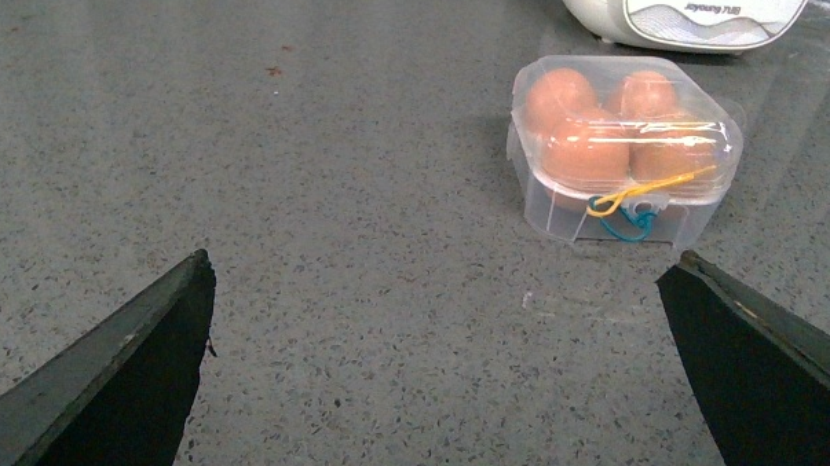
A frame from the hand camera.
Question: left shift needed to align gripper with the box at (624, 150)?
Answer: no

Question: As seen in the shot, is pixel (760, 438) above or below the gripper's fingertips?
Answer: In the shot, pixel (760, 438) is below the gripper's fingertips.

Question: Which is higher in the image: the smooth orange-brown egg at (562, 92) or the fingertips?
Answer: In the image, the smooth orange-brown egg at (562, 92) appears higher than the fingertips.

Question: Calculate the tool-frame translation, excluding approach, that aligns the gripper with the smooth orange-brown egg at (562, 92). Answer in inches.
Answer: It's 3.2 inches right and 1.7 inches down in the gripper's frame.

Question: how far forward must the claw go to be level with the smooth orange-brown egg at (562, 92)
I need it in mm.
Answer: 183 millimeters in the pointing direction.

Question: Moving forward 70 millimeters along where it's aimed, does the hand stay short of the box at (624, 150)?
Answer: yes

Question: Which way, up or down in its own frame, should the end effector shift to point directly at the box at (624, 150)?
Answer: In the gripper's own frame, the vertical direction toward the box at (624, 150) is down.

